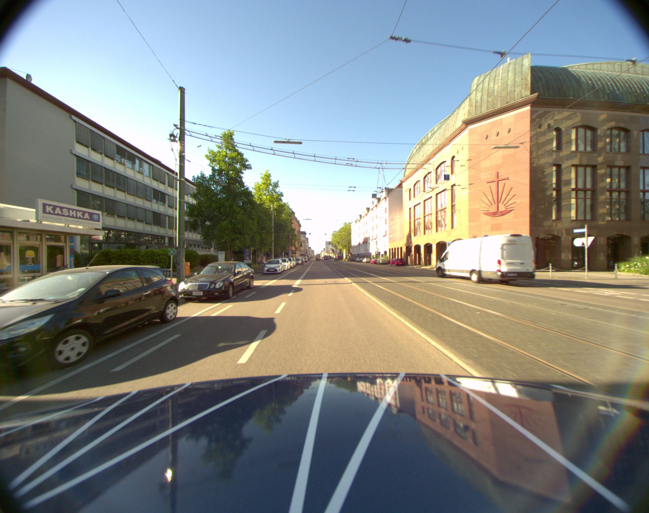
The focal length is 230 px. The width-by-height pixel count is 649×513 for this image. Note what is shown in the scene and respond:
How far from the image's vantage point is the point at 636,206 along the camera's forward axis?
73.9ft

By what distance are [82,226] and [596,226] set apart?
40.8 meters

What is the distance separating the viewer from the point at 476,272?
1321cm

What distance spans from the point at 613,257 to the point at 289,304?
38.6 metres

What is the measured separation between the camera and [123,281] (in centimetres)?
468

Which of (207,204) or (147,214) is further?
(147,214)

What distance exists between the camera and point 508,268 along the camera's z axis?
11.0m

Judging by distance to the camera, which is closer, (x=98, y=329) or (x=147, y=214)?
(x=98, y=329)

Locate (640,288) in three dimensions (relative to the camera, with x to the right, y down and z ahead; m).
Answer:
(16.67, 1.57, 12.07)

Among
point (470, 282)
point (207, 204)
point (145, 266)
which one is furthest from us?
point (207, 204)

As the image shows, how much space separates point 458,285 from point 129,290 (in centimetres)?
1358

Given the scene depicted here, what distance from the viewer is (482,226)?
23885 mm

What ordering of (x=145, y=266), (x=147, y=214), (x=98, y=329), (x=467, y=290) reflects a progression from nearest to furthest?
(x=98, y=329)
(x=467, y=290)
(x=145, y=266)
(x=147, y=214)

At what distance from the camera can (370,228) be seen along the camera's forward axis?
6917cm

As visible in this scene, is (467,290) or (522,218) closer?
(467,290)

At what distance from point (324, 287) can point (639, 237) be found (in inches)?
1437

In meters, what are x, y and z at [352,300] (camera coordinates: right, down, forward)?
(0.98, 1.54, 8.44)

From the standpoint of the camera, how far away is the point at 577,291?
1076 cm

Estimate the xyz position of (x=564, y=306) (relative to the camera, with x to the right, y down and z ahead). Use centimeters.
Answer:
(750, 148, 716)

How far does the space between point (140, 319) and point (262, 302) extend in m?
4.21

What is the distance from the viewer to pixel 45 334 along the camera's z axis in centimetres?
321

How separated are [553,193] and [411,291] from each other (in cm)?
2284

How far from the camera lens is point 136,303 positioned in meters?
4.70
